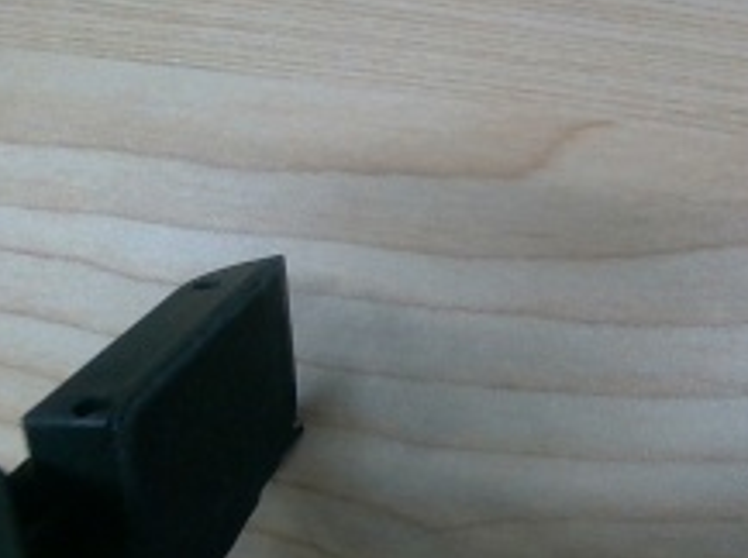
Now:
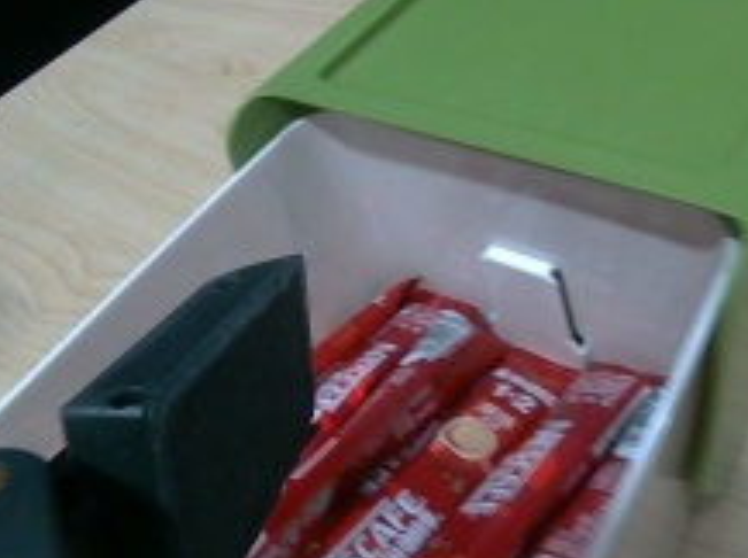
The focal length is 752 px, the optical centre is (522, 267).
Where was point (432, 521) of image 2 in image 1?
out of view
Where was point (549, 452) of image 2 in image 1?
out of view
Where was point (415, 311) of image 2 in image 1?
out of view
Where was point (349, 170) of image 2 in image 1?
out of view
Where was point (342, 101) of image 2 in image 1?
out of view
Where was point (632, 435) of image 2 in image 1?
out of view
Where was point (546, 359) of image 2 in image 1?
out of view
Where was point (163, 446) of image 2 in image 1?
on the gripper
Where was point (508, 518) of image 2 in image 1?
out of view
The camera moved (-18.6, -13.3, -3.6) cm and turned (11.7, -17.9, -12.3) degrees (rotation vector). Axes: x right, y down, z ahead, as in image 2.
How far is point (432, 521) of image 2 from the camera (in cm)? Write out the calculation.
In image 1: out of view, so can't triangulate
Estimated depth ≈ 18.4 cm
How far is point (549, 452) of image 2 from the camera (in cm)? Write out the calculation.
In image 1: out of view, so can't triangulate
Estimated depth ≈ 19.1 cm
